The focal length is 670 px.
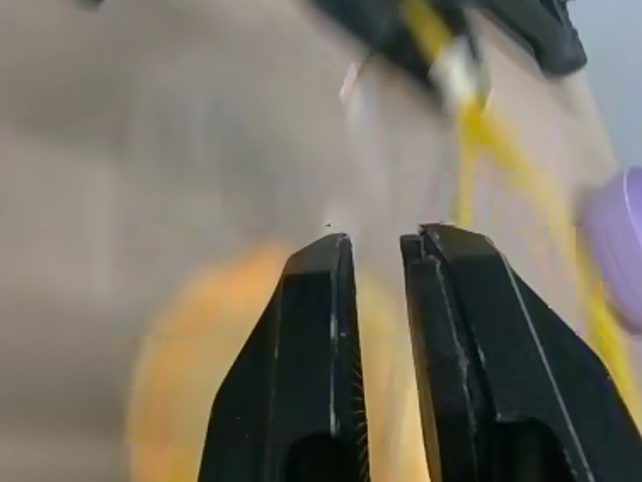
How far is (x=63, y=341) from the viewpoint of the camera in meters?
0.199

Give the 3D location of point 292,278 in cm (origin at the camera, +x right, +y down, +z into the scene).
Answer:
(-0.3, 0.4, 8.2)

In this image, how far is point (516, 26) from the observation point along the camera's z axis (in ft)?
1.768

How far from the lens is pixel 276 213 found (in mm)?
279

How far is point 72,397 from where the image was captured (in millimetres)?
196

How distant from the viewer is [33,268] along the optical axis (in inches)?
7.90

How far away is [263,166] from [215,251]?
52 millimetres

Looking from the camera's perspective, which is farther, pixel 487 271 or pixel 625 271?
pixel 625 271

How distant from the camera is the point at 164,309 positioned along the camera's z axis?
22.6 centimetres

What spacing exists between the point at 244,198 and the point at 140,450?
0.346ft

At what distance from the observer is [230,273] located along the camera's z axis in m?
0.251

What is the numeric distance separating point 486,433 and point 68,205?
18.2cm

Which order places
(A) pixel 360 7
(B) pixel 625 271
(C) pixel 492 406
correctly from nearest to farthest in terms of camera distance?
(C) pixel 492 406, (A) pixel 360 7, (B) pixel 625 271

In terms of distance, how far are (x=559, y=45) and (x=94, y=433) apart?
48.5 cm

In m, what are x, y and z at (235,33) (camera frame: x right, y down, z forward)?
(-0.039, -0.095, 0.301)

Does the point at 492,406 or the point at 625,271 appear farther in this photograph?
the point at 625,271

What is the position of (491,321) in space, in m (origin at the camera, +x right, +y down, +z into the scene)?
(0.018, 0.008, 0.070)

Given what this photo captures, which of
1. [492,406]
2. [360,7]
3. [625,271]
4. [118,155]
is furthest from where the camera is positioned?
[625,271]

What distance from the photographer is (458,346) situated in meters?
0.070

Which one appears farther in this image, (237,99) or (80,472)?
(237,99)

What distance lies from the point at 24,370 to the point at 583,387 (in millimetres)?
165

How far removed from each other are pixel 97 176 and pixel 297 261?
159mm

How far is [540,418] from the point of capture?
63mm
